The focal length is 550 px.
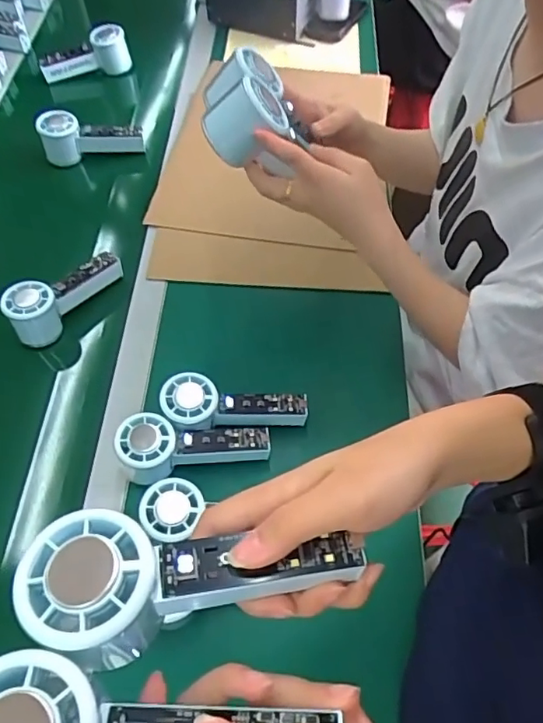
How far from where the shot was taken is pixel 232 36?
3.511 feet

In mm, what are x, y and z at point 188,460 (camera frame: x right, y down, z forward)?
(-84, 100, 559)

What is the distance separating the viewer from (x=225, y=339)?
2.525 ft

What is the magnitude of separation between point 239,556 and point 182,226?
22.62 inches

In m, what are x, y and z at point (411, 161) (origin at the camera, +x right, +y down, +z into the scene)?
(0.173, -0.247, 0.683)

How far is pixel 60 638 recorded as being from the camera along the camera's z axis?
22.3 centimetres

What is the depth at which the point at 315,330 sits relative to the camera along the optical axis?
29.66 inches

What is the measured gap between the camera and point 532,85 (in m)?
0.478

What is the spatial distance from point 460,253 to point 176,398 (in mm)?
341

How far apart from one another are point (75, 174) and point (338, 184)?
503mm

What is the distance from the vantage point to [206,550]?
0.260m

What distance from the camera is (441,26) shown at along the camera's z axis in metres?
1.333

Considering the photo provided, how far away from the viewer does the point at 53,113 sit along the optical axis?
0.780 metres

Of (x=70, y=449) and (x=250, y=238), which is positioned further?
(x=250, y=238)

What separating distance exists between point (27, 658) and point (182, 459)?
33.9 centimetres

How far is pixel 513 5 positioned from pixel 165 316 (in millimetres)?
523

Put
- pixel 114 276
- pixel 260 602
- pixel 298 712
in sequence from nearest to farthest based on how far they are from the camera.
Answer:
pixel 298 712 < pixel 260 602 < pixel 114 276

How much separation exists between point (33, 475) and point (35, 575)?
384mm

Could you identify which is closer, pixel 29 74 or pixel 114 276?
pixel 114 276

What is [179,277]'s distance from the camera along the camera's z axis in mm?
794

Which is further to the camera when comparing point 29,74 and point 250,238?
point 29,74

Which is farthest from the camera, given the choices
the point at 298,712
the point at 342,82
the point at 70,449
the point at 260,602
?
the point at 342,82

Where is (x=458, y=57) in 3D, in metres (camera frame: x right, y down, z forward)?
(0.215, -0.350, 0.636)
